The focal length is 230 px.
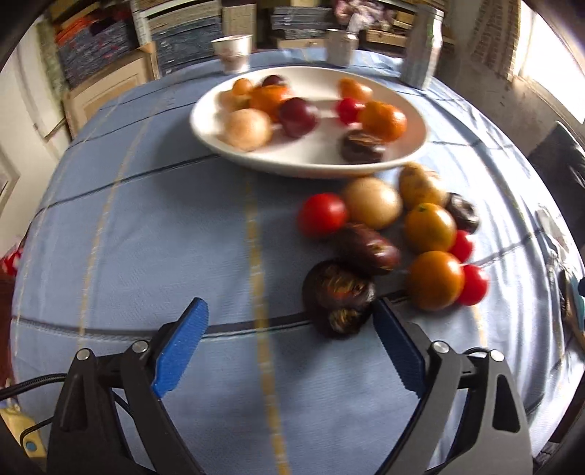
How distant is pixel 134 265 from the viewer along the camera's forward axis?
0.476ft

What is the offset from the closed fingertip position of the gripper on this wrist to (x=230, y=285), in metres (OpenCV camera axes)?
(-0.037, -0.006, 0.008)

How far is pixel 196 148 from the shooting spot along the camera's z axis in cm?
21.3

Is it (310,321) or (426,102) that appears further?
(426,102)

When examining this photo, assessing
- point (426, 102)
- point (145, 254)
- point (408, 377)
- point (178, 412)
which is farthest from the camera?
point (426, 102)

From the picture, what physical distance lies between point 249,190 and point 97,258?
15.6 centimetres

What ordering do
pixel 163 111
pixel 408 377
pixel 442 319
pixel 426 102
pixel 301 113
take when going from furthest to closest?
pixel 426 102 > pixel 163 111 > pixel 301 113 > pixel 442 319 > pixel 408 377

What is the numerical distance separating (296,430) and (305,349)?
2.04 inches

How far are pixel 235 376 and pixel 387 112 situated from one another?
9.37 inches

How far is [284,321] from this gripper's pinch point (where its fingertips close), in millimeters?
14

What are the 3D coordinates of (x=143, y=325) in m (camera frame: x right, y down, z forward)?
(-0.100, 0.058, 0.123)

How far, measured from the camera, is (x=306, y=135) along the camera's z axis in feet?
0.674

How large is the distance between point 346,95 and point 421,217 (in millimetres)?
185

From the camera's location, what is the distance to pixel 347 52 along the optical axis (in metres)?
0.336

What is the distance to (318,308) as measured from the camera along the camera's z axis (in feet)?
0.375

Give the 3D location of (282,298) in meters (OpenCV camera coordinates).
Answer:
(-0.004, 0.035, 0.135)

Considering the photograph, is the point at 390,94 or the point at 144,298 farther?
the point at 390,94

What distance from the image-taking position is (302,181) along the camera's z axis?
7.21 inches

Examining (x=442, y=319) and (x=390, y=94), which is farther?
(x=390, y=94)

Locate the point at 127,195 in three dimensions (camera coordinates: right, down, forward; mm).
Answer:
(-164, -46, 182)

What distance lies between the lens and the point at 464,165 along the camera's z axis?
208mm

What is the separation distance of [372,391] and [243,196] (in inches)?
6.58

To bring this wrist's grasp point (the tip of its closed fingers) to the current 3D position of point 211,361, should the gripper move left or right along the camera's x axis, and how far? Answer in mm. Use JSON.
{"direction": "left", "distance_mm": 46}

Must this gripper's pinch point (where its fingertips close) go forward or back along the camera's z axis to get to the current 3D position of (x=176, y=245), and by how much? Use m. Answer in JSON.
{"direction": "forward", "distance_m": 0.023}

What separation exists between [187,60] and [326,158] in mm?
1279

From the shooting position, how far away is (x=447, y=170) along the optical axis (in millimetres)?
200

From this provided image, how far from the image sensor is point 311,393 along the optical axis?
0.105 meters
